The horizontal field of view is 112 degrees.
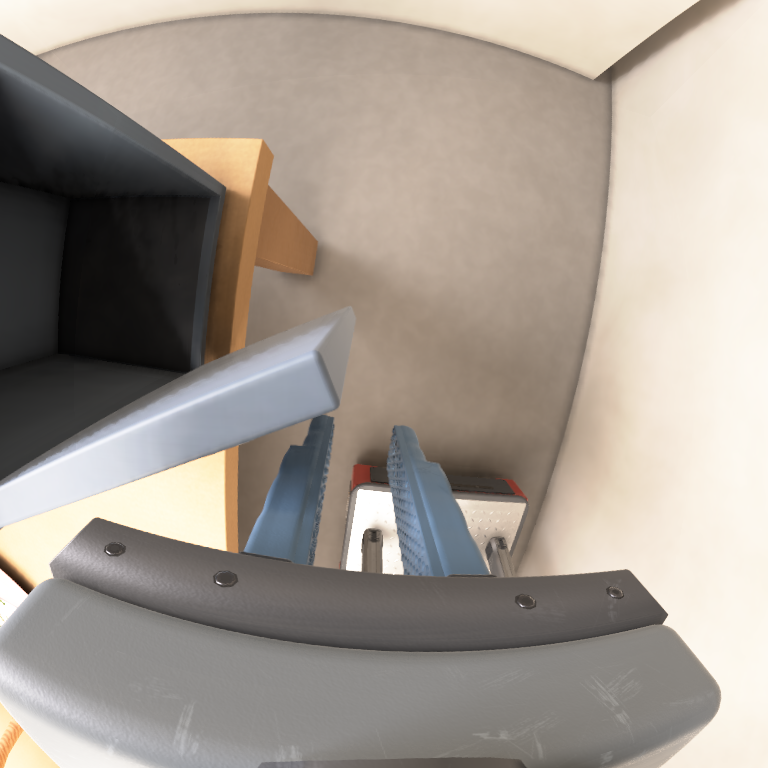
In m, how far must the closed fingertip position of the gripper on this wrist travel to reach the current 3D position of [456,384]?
1.006

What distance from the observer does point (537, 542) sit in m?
1.278

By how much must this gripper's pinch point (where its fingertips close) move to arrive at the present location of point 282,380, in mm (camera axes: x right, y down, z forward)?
(-12, -31, -113)

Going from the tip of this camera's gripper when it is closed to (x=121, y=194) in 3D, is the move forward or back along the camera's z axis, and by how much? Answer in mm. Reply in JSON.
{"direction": "forward", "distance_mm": 134}

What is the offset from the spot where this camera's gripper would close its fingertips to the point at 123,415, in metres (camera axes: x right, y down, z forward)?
(-0.103, -0.016, -0.058)

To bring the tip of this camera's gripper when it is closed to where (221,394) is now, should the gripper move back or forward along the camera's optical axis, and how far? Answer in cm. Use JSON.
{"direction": "back", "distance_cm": 11.3}

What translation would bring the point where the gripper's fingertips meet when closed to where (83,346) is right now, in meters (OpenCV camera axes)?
(-0.355, -0.076, 0.178)

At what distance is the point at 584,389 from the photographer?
116.1 centimetres

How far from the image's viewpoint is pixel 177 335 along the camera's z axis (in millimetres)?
390

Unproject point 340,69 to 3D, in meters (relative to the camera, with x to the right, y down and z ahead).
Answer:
(-0.133, -0.963, 0.936)

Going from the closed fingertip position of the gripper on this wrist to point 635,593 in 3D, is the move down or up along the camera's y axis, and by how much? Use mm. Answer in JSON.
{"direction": "down", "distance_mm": 18}

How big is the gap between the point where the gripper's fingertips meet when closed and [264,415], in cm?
11.5

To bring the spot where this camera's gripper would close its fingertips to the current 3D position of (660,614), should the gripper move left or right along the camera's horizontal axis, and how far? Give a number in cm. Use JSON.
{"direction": "right", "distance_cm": 7.3}

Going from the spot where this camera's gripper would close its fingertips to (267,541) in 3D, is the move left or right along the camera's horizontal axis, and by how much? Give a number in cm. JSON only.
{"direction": "left", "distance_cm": 1.8}

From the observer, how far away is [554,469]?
50.04 inches

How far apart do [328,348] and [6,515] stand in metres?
0.147

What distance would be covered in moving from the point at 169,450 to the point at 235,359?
0.383 ft

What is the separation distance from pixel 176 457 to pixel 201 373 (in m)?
0.129

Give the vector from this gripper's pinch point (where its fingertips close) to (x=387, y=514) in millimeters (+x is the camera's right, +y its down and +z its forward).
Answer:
(22, 334, 856)

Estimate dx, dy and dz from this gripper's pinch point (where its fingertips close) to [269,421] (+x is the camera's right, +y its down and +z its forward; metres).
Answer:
(-0.016, -0.021, -0.111)
